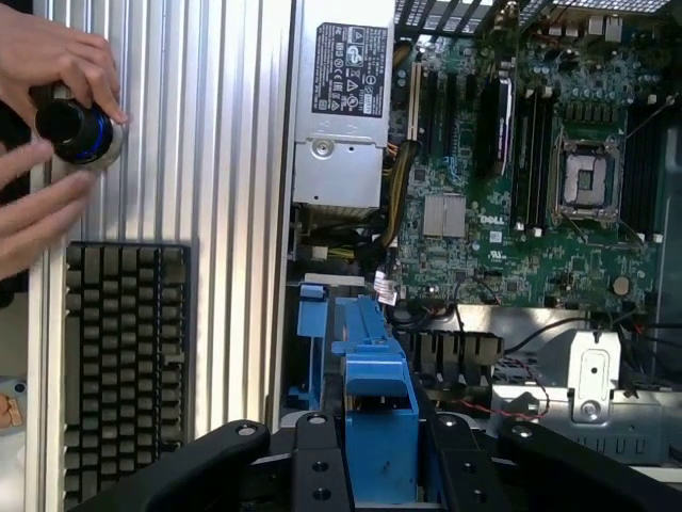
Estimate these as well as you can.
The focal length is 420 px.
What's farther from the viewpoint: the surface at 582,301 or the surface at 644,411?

surface at 582,301

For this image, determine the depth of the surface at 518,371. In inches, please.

16.8

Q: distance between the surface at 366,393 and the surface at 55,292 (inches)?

18.5

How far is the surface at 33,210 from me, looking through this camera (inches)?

15.1

